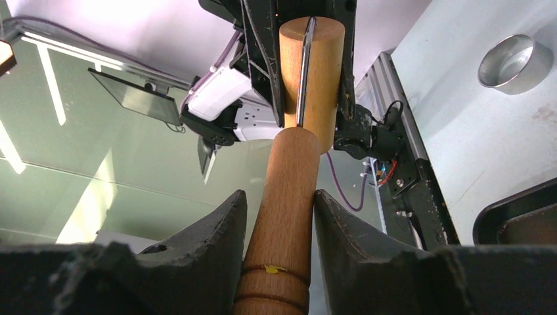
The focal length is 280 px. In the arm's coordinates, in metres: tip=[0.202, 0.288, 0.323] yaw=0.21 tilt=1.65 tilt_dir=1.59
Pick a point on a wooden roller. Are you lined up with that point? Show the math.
Wooden roller: pixel (271, 292)
Spot straight below the gripper: right of the picture
Gap right in the picture ≈ 0.010 m (as if seen from straight overhead; perspective puts the point's pixel left of the landing spot)
Gap up in the picture ≈ -0.059 m
Picture right, in the arm's axes = (cos(yaw), sin(yaw)) = (cos(0.21), sin(0.21)) = (0.978, 0.208)
Picture up, in the arm's axes = (-sin(yaw), cos(yaw)) = (-0.208, 0.978)
Move = gap right × picture right + gap up × picture up = 0.010 × (0.978, 0.208) + (-0.059) × (-0.208, 0.978) = (0.022, -0.056) m
New position = tip + move = (0.202, 0.288) + (0.022, -0.056) = (0.224, 0.232) m
Length of the move = √(0.022² + (-0.056)²) = 0.060 m
Lined up (within 0.02 m)? 0.060 ≥ 0.02, so no
